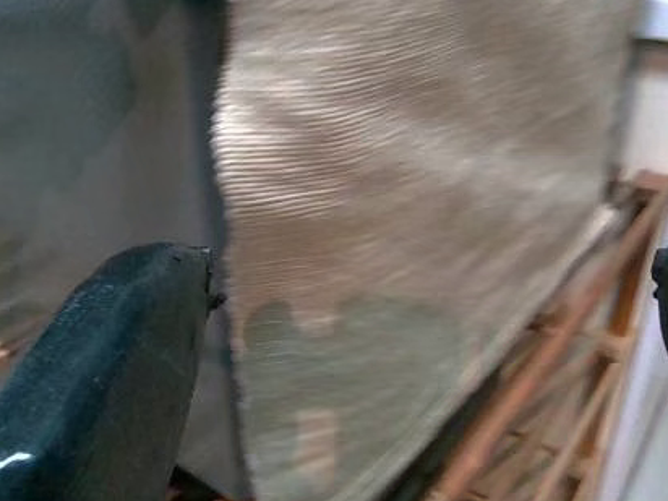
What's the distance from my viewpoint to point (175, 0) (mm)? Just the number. 178
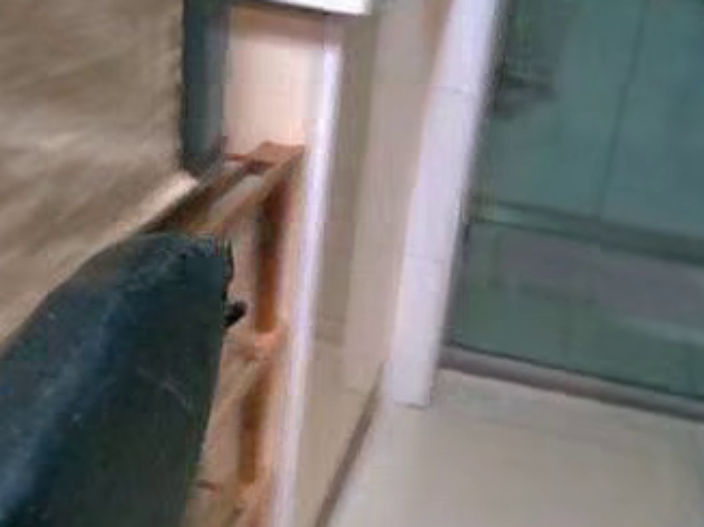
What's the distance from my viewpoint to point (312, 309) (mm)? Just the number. 848
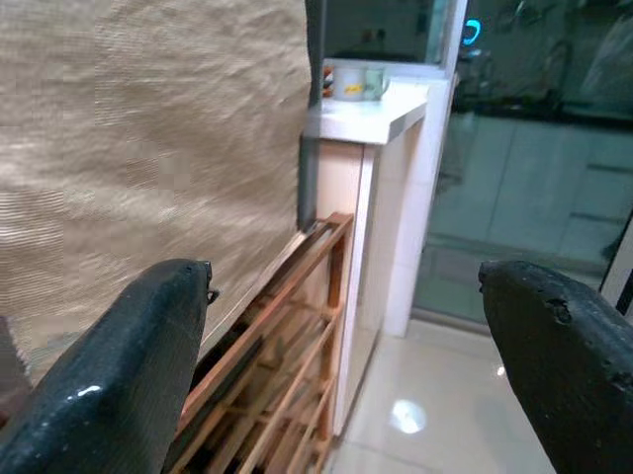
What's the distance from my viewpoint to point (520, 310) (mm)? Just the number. 83
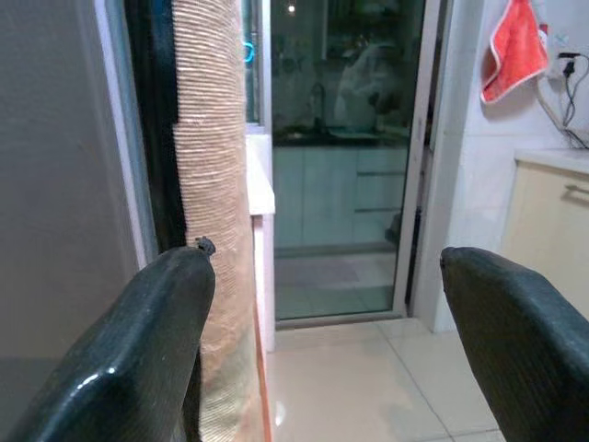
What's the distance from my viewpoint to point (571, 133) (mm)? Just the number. 1167
